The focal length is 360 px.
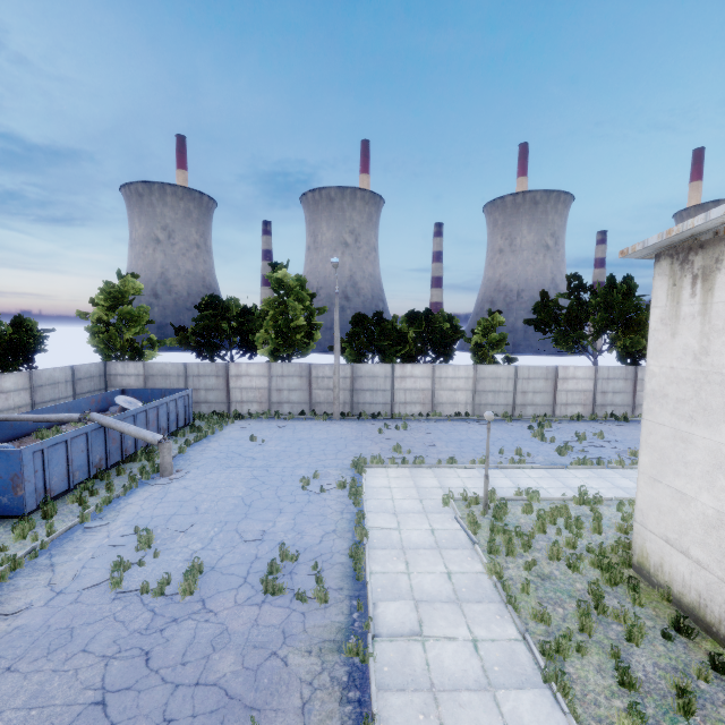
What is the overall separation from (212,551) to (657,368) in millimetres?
12297

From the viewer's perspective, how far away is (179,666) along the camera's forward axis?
21.5ft

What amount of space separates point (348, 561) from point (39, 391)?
20.7 metres

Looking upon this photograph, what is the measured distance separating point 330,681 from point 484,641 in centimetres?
307

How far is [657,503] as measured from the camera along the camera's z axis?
8594mm

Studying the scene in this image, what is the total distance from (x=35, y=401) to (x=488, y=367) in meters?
27.5

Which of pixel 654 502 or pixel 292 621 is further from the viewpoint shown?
pixel 654 502

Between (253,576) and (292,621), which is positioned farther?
(253,576)

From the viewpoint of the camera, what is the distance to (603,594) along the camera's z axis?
8.13m

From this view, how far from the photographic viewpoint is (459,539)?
10.6m

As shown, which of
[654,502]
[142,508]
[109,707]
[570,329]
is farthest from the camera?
[570,329]

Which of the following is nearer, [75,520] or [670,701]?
[670,701]

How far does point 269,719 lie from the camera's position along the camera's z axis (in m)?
5.66

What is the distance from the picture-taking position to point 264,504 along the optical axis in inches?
497

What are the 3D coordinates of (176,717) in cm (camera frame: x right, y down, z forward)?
(-292, 556, 568)

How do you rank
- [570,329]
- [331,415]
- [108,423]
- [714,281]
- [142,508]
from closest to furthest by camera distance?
[714,281] < [142,508] < [108,423] < [331,415] < [570,329]

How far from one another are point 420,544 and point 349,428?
40.7 ft

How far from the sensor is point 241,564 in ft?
30.8

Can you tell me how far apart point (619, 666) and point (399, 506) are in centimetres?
707

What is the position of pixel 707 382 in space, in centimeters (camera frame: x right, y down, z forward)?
(704, 40, 740)

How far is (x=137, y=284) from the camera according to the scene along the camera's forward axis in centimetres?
2759

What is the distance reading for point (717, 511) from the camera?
7.17 metres

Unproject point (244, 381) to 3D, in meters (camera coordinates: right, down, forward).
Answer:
(-8.35, 1.32, 25.56)
